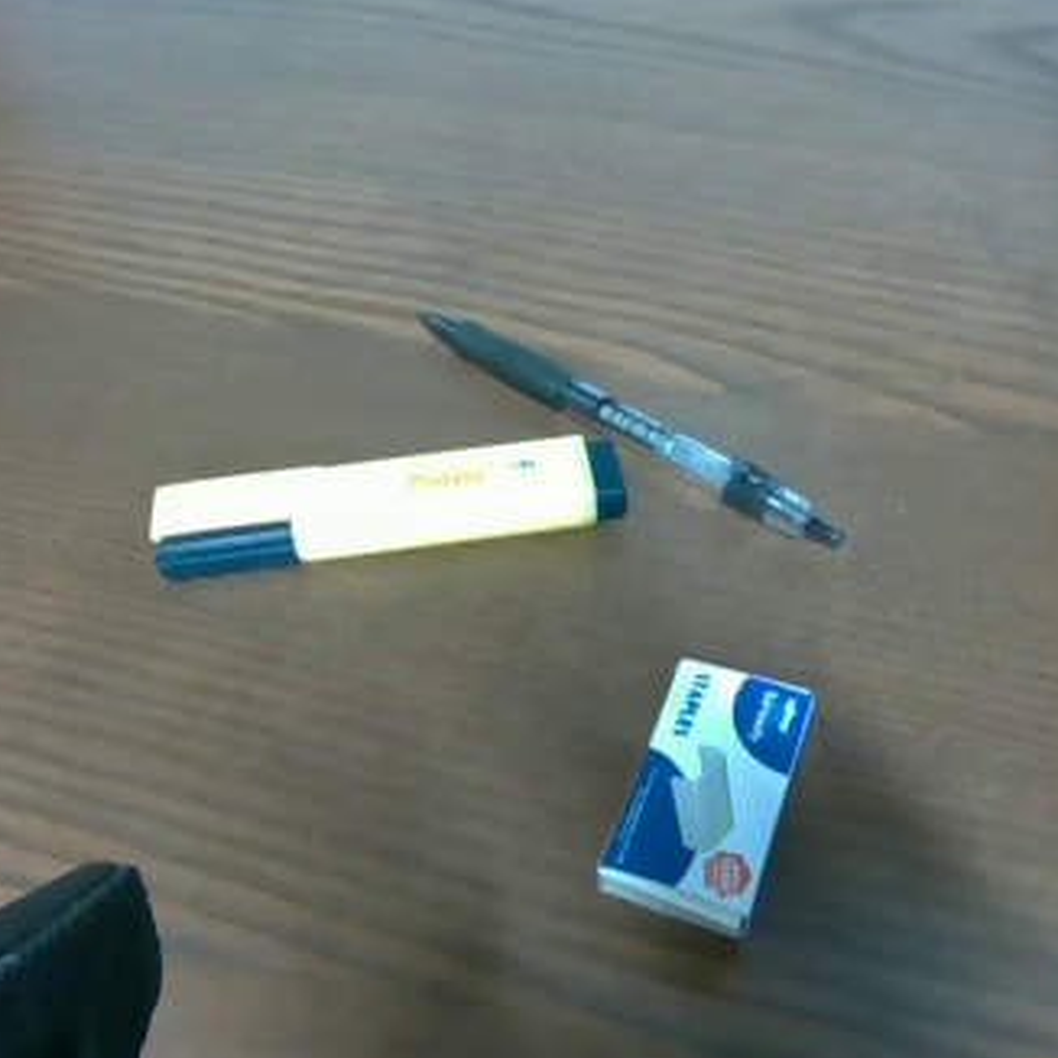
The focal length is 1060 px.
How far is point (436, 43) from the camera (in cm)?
44.1
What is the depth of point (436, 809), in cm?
22.7
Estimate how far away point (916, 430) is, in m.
0.30
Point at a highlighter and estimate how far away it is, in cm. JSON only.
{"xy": [309, 514], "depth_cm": 25.9}
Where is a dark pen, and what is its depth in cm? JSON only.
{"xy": [741, 485], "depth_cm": 28.0}
